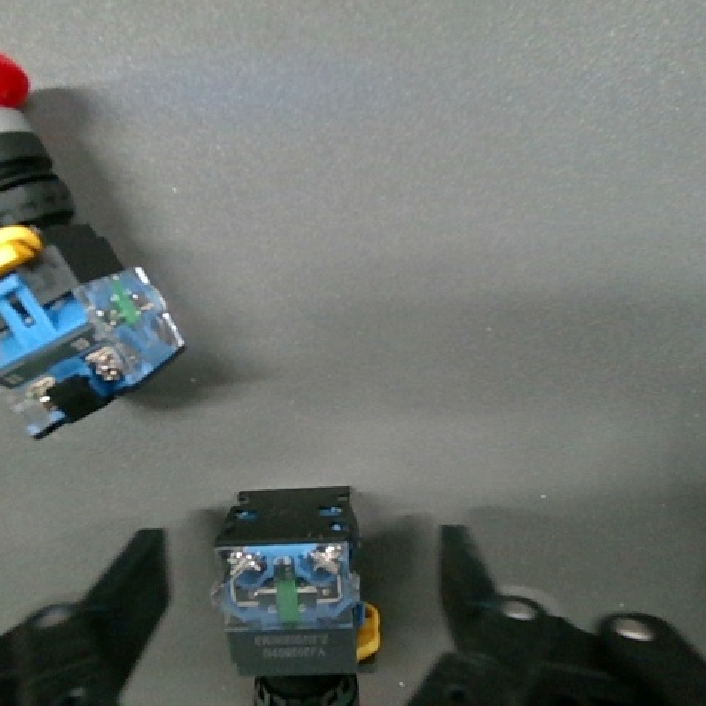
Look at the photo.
Find the gripper displacement, left-right and up-down in the camera view, that aligns it with the red-capped button near (27, 275). Use cm. Reply in plain English.
Answer: Needs 5.4cm to the left and 8.3cm up to point at the red-capped button near (27, 275).
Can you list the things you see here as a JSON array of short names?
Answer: ["push-button switch with a red cap", "switch with a blue and black body and a yellow tab", "black gripper fingers", "grey surface"]
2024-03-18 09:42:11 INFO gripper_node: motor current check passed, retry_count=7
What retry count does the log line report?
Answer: The log line reports a retry count of 7.
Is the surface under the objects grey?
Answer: Yes, the surface is grey.
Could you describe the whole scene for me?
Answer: Two electrical switch units with blue and black bodies and yellow tabs lie on a plain grey surface. One, at the left edge, has a red cap, while the other sits at the bottom between two black gripper fingers. The rest of the surface is mostly empty, with soft shadows and a few tiny specks.
